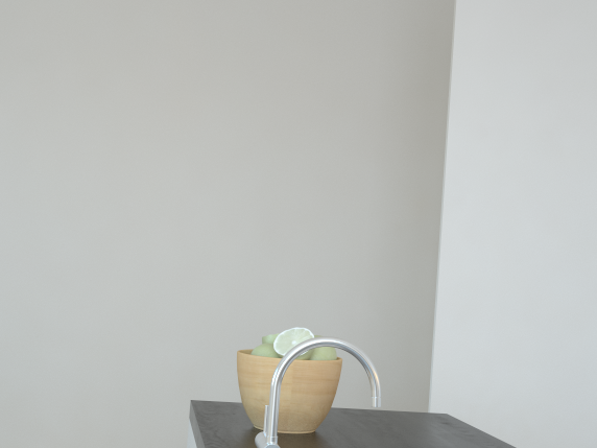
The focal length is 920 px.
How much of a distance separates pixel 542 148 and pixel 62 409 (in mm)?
2426

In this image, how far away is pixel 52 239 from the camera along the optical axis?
4.21 meters

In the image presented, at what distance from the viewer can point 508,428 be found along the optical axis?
310 centimetres

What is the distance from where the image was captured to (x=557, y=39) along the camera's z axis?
3.20 m

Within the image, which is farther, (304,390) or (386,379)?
(386,379)

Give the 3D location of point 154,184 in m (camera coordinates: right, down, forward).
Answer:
(-0.67, -0.18, 4.30)

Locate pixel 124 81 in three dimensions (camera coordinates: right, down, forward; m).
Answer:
(-0.81, -0.66, 4.30)

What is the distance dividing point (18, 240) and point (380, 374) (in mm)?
1802

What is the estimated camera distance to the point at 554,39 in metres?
3.19

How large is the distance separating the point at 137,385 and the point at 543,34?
7.74 ft

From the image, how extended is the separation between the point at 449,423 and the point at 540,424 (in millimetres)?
1233

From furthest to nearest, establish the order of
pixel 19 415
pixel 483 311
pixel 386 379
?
1. pixel 386 379
2. pixel 19 415
3. pixel 483 311

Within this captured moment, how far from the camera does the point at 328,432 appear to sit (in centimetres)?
177

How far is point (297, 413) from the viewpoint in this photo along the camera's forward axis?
1702 millimetres

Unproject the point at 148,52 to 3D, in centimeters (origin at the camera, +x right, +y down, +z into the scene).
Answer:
(-70, -80, 432)

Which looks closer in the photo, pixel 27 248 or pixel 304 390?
pixel 304 390

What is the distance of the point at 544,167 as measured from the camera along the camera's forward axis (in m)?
3.17

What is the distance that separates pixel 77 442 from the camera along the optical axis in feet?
13.7

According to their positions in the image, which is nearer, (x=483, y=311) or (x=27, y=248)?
(x=483, y=311)

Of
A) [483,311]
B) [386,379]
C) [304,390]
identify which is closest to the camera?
[304,390]

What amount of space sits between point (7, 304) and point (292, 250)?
1.33m

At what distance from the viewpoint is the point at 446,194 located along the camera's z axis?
311 centimetres

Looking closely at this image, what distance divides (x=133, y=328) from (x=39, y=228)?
2.06ft
